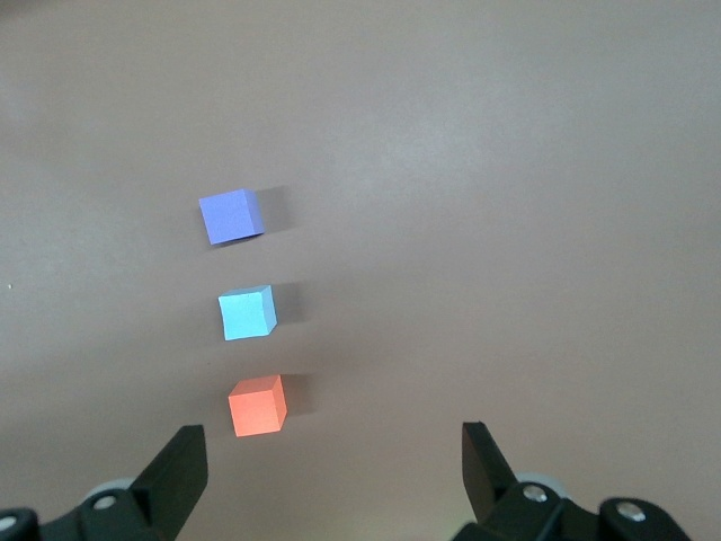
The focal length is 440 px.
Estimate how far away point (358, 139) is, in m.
0.60
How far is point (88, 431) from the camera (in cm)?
65.4
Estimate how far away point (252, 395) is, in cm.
59.0
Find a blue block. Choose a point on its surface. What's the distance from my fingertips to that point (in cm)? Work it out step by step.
Where the fingertips would meet: pixel (334, 431), depth ~ 16.4 cm
Blue block: pixel (231, 214), depth ~ 55.1 cm
Forward = object depth - fingertip depth = 55.1 - 16.4 = 38.7 cm
Right of the fingertips ~ -15.6 cm
Down from the fingertips ~ -13.3 cm
Total distance = sqrt(forward**2 + right**2 + down**2) = sqrt(38.7**2 + (-15.6)**2 + (-13.3)**2) = 43.8 cm
